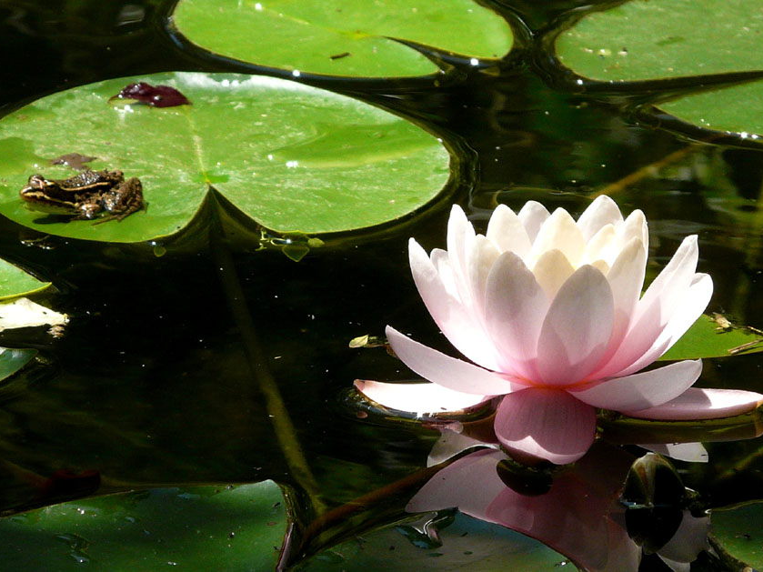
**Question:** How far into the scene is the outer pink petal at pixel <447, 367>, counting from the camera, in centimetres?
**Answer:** Maybe 39.9 centimetres.

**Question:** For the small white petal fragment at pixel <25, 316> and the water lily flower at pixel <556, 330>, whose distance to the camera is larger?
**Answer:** The small white petal fragment is further.

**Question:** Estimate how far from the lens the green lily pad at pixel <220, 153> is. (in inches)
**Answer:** It's 22.2 inches away.

